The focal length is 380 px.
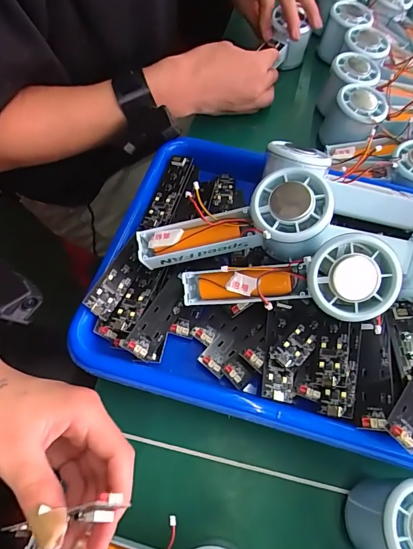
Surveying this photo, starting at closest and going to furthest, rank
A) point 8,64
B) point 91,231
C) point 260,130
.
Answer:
point 8,64 → point 260,130 → point 91,231

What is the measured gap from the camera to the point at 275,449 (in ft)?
1.008

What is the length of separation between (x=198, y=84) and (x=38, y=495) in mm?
402

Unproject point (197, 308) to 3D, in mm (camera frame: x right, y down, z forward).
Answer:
(-7, 29, 320)

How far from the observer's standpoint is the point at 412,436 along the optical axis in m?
0.246

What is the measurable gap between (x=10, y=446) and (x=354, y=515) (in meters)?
0.238

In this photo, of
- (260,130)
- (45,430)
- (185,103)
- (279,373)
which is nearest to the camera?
(45,430)

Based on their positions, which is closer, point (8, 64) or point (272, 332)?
point (272, 332)

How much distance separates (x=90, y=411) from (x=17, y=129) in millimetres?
302

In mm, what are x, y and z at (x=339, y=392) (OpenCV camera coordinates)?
(96, 85, 273)

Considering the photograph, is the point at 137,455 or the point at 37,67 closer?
the point at 137,455

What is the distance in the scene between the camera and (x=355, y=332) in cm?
30.0

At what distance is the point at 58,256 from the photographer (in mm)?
712

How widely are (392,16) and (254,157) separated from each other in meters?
0.370

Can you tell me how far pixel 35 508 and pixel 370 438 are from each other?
209 mm

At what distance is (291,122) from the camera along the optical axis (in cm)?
53.6

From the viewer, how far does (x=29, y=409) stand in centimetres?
23.0

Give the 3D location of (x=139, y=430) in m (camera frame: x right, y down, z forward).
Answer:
(-0.054, 0.128, 0.311)

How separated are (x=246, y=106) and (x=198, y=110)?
0.058m

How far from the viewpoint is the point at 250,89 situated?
437 millimetres

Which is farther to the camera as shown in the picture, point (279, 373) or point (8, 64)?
point (8, 64)

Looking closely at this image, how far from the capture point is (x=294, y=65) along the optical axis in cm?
55.7

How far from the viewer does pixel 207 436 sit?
1.015 ft
